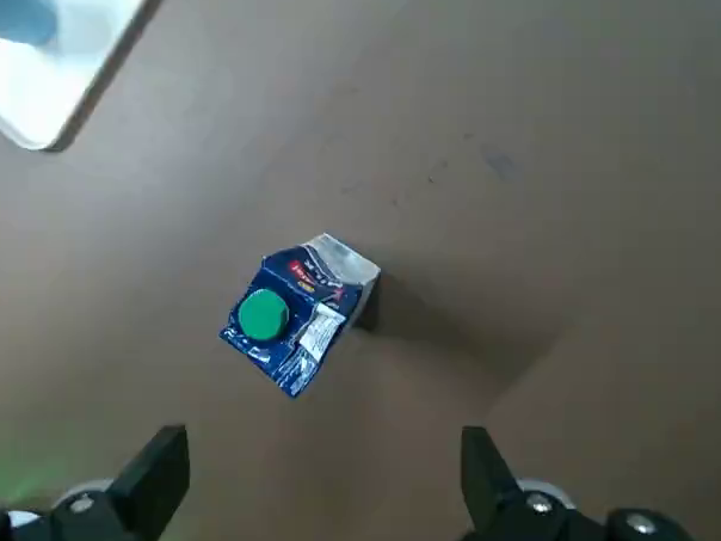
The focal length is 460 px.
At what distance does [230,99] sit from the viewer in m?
0.486

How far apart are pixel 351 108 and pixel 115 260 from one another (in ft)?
1.043

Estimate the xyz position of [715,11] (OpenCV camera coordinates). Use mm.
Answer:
(320, -234, 421)

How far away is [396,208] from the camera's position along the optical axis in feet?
1.565

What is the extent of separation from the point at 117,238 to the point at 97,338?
12.4 centimetres

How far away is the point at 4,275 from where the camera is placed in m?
0.545

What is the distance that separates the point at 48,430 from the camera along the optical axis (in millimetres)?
562

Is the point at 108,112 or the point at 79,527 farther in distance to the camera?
the point at 108,112

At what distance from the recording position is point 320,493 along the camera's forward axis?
525 millimetres

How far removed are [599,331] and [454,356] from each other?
0.147 metres

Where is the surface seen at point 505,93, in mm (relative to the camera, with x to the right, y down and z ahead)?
(141, -173, 451)

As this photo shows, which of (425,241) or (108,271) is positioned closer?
(425,241)

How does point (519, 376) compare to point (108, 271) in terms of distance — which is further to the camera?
point (108, 271)

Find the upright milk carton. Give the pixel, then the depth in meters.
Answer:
(290, 319), 0.311 meters

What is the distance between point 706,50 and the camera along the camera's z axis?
0.425m

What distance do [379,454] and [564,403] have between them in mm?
203

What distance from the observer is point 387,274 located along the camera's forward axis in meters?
0.486

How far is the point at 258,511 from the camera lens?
537 millimetres
